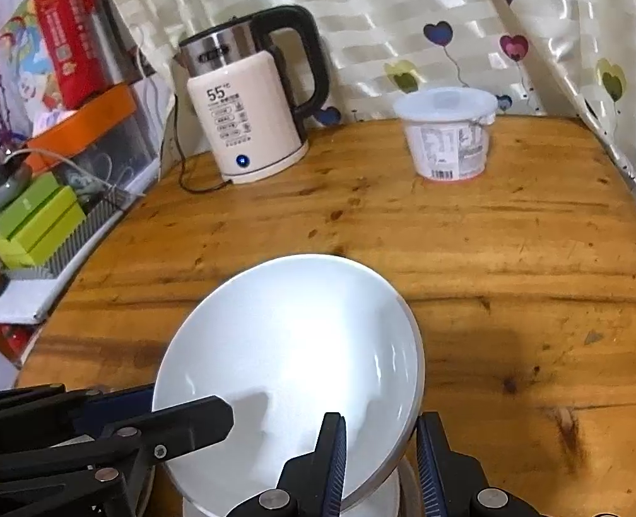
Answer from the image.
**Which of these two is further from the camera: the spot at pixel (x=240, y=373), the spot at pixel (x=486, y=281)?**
The spot at pixel (x=486, y=281) is deeper.

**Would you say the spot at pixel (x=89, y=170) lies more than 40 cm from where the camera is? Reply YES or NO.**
YES

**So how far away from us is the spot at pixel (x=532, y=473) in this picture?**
Looks like 17.0 cm.

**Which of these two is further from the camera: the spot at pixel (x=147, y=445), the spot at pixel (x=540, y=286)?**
The spot at pixel (x=540, y=286) is the more distant one.

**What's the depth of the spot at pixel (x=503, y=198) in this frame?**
37.3 cm.

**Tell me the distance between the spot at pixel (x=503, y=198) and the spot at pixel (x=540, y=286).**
They're about 13.4 cm apart.

